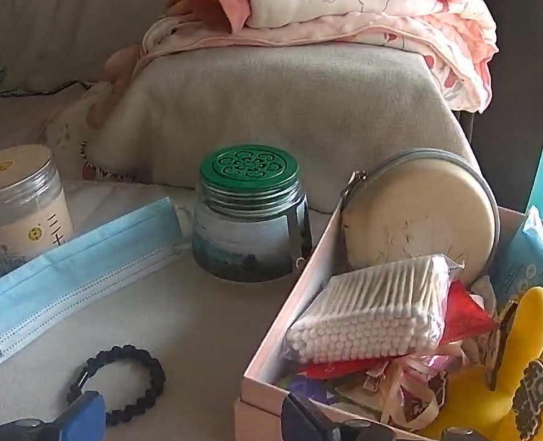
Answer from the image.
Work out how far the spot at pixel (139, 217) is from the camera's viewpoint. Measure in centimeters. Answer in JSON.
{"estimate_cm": 32.3}
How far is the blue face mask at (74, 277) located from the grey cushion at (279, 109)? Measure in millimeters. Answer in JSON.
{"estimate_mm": 200}
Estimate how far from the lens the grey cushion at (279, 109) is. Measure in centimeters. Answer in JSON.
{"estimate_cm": 36.0}
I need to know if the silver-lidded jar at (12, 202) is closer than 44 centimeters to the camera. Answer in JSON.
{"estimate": true}
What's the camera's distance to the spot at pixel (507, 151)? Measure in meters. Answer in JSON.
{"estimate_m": 0.898}
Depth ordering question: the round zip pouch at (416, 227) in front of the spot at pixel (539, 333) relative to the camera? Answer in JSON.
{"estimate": false}
